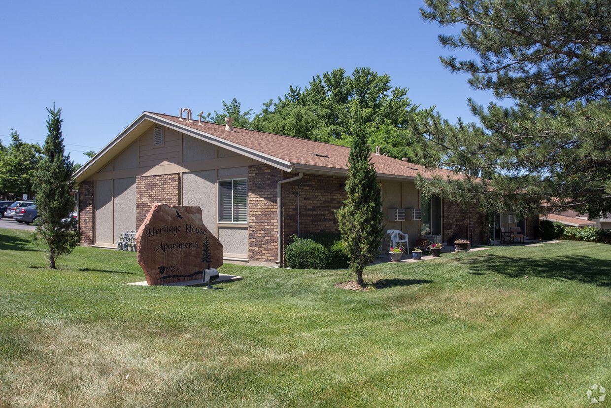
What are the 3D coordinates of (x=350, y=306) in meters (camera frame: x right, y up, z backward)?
(0.78, -1.78, -7.51)

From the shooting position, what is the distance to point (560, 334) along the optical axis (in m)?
6.33

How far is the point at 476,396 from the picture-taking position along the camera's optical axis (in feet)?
13.3

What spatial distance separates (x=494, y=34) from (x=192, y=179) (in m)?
9.89

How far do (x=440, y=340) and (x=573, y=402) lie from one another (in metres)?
1.83

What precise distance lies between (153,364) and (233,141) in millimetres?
9191

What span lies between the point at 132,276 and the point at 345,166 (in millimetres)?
6812

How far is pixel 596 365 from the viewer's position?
16.8ft

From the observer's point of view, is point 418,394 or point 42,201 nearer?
point 418,394

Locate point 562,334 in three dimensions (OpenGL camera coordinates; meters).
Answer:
(3.78, -1.92, -6.34)

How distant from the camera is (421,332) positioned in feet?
20.0

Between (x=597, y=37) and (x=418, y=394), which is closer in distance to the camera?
(x=418, y=394)

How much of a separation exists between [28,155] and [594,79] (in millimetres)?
44576

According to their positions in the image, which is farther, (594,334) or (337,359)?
(594,334)

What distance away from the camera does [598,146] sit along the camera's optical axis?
8414 millimetres

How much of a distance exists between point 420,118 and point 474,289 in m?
4.58

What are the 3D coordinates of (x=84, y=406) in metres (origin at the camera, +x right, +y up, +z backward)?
(-1.79, -1.63, -3.48)

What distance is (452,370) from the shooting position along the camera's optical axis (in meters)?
4.68

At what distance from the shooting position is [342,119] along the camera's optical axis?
42344 mm

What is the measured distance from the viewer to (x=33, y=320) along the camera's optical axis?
5.32m

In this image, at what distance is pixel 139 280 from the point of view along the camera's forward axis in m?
9.90

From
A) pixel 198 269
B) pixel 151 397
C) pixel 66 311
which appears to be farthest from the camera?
pixel 198 269

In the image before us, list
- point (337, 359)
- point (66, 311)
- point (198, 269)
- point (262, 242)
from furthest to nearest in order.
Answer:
1. point (262, 242)
2. point (198, 269)
3. point (66, 311)
4. point (337, 359)
